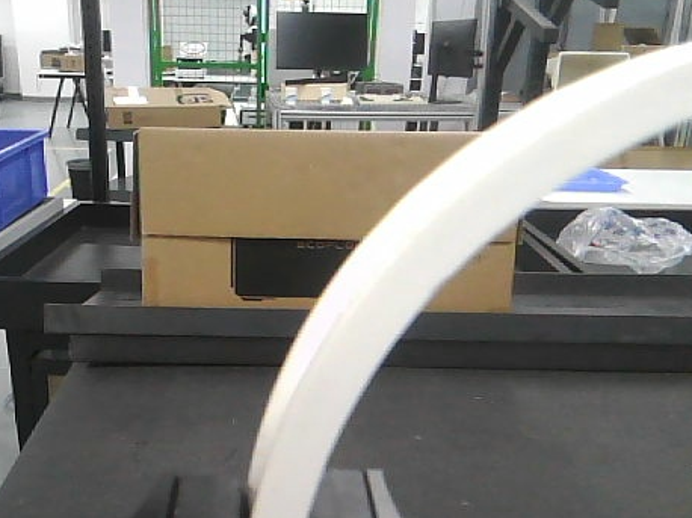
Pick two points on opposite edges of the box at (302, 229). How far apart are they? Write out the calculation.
Physical size ≈ 21.6 cm
Endpoints: (302, 307), (304, 132)
Size in pixels = √((304 - 302)² + (307 - 132)²) = 175 px
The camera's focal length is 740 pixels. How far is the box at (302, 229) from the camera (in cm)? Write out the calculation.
Depth = focal length × physical size / size in pixels = 740 × 21.6 / 175 = 91.3 cm
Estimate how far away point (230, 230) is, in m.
0.919
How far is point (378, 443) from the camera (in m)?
0.785
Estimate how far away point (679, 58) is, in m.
0.085
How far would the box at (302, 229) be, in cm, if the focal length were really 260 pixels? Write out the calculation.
Depth = focal length × physical size / size in pixels = 260 × 21.6 / 175 = 32.1 cm
